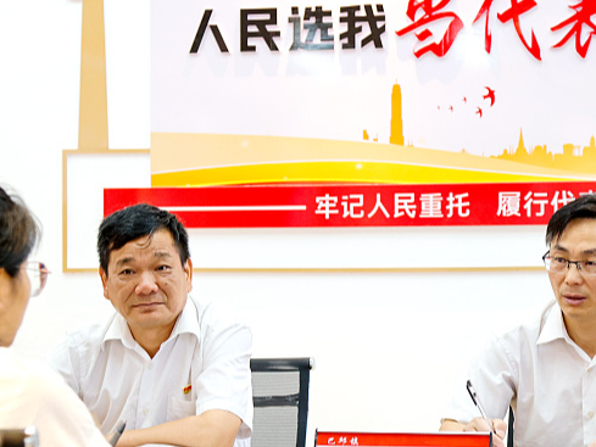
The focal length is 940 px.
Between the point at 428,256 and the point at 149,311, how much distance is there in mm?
1228

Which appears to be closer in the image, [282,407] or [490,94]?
[282,407]

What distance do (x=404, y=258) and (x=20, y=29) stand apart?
66.3 inches

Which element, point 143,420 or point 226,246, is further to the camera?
point 226,246

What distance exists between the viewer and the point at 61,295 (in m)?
3.50

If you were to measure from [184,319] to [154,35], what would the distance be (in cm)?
132

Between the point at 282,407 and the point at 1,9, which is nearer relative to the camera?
the point at 282,407

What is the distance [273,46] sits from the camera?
3.38m

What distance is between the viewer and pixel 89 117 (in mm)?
3481

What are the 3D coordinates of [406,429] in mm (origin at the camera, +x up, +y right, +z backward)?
(-734, 386, -3355)

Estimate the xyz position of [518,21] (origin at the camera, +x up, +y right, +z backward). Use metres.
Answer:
(0.71, 0.77, -3.29)

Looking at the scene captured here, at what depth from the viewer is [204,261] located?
342 centimetres

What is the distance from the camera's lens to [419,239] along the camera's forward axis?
3.34m

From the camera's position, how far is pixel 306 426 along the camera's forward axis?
2620 millimetres

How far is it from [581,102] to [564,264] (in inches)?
39.9

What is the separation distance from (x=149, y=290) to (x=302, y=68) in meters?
1.26

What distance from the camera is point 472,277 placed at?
3.33 meters

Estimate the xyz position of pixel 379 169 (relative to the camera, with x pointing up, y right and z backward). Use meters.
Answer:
(0.19, 0.29, -3.32)

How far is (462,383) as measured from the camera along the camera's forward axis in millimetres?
2388

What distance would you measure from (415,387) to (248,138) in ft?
3.55

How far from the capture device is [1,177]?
3.50 m
